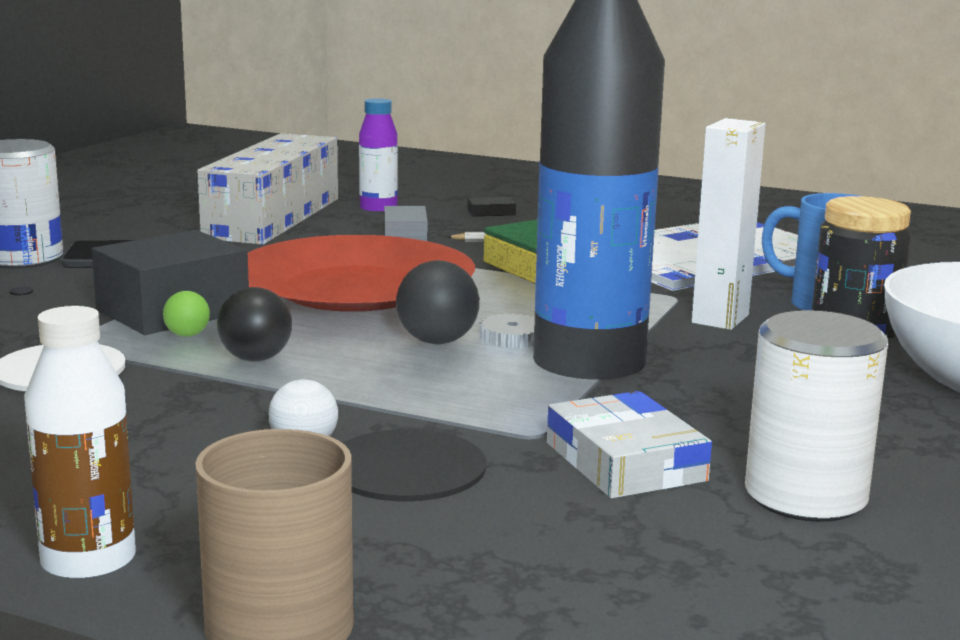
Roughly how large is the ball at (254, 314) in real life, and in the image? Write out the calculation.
Physical size: about 5.5 cm
Endpoints: (254, 287), (254, 361)
Size in pixels = 361 - 287 = 74 px
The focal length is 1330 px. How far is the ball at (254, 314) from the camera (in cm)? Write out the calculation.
Depth = focal length * physical size / size in pixels = 1330 * 5.5 / 74 = 98.9 cm
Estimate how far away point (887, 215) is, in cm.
105.7
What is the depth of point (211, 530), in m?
0.626
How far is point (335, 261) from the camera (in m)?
1.261
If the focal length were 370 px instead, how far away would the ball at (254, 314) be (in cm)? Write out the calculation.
Depth = focal length * physical size / size in pixels = 370 * 5.5 / 74 = 27.5 cm
